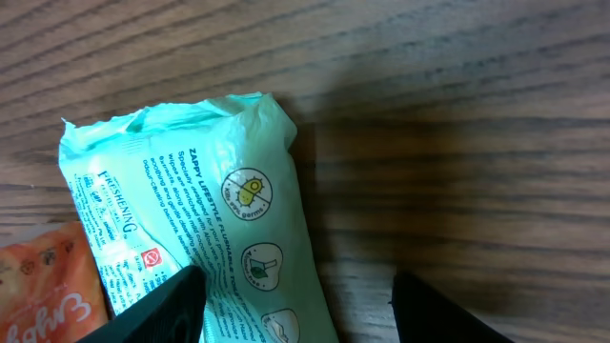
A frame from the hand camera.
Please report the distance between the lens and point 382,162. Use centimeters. That's 9.5 centimeters.
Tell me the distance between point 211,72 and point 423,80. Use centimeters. That's roughly 6.7 centimeters.
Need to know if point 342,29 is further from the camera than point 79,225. no
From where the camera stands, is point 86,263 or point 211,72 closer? Point 211,72, I think.
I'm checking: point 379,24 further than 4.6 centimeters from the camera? yes
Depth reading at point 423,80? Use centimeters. Roughly 8.8 centimeters.
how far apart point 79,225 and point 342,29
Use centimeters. My estimate is 12.8 centimeters.
